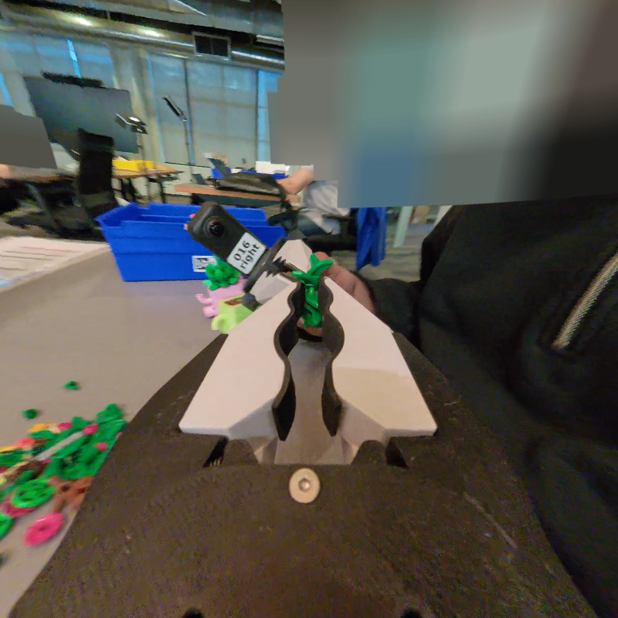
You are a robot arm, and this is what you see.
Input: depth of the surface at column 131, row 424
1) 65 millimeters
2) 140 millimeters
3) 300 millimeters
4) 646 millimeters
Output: 1)
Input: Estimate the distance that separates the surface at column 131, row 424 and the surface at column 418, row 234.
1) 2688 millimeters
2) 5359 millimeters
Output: 2)
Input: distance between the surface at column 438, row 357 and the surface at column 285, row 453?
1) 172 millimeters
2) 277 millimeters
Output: 1)
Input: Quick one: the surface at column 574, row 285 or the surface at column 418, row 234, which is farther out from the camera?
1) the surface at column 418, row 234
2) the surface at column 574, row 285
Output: 1)
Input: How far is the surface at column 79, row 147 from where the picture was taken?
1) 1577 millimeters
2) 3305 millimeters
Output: 1)
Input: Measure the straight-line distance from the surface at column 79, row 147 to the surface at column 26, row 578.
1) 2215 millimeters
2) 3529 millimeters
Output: 1)
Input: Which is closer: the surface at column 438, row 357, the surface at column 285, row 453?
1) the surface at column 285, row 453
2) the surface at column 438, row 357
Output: 1)
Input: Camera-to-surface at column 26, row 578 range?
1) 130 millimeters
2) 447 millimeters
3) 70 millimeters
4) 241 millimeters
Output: 1)
